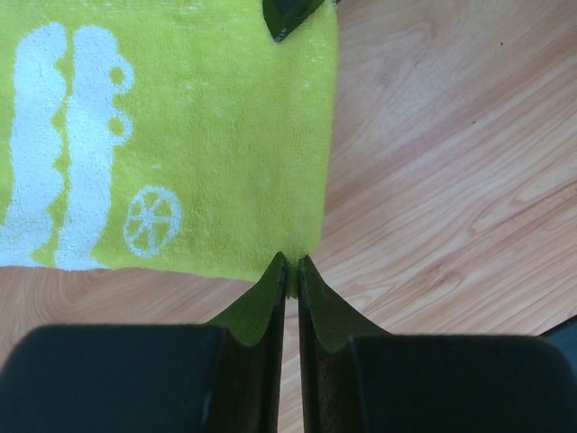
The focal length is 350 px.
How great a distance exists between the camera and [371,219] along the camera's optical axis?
6.88 inches

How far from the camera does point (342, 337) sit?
0.228ft

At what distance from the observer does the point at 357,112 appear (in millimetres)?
161

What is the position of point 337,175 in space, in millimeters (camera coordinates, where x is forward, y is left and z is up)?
(170, -21, 21)

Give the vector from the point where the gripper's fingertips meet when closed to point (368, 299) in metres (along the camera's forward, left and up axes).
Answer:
(0.038, -0.040, -0.022)

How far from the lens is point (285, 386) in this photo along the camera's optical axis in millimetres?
204

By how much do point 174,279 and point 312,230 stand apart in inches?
3.59

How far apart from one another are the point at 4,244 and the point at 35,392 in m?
0.171

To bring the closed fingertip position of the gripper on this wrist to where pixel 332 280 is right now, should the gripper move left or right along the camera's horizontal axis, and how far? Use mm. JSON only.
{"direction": "right", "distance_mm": 21}

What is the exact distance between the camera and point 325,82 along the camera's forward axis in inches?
5.17

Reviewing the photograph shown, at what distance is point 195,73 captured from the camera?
0.144 meters

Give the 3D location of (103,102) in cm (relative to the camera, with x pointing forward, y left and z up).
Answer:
(14.8, 8.2, 5.0)

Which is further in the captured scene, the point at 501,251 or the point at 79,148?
the point at 501,251

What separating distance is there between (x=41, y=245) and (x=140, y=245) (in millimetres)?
47

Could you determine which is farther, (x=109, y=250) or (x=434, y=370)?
(x=109, y=250)

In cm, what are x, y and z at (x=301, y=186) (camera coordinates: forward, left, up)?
(13.7, -0.3, 1.3)

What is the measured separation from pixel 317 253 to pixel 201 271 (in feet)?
0.192

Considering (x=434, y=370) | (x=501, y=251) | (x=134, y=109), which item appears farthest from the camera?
(x=501, y=251)

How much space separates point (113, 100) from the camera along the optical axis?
0.486 ft

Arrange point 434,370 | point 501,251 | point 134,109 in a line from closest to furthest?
point 434,370, point 134,109, point 501,251

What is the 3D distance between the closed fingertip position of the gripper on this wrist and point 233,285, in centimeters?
5.1

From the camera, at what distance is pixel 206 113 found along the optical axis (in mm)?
147

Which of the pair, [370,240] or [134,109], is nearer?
[134,109]

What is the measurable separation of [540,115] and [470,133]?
32 millimetres

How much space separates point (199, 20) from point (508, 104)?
0.139m

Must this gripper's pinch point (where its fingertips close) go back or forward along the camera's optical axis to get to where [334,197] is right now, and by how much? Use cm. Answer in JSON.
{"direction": "forward", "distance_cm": 2.3}

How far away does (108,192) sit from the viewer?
15.5cm
